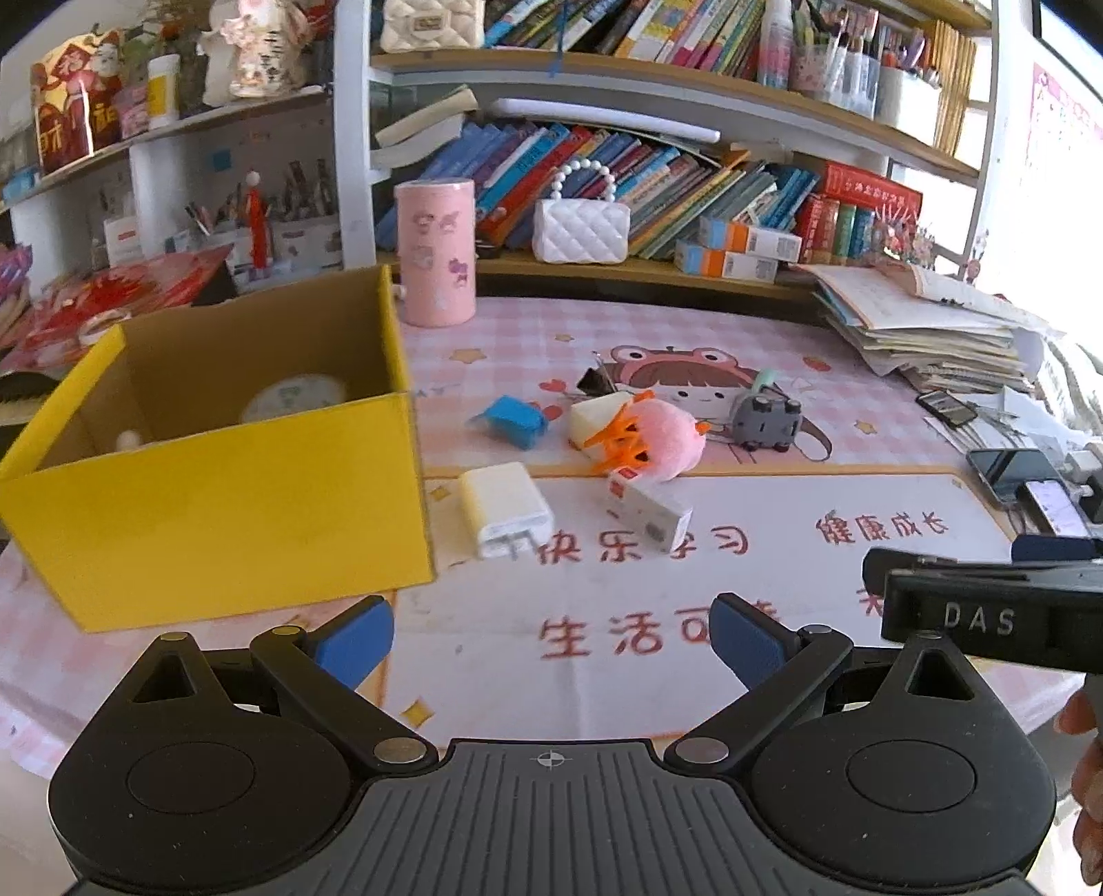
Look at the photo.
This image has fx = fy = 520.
- Provide the 3D position vector of the pink plush in the camera's frame, axes x forward, y left, z up, in inches.
= (12.5, -2.8, 1.0)
- Estimate the offset from the camera to the white charger in inches, expressed along x forward, y left, z up.
= (11.4, 1.0, -0.7)
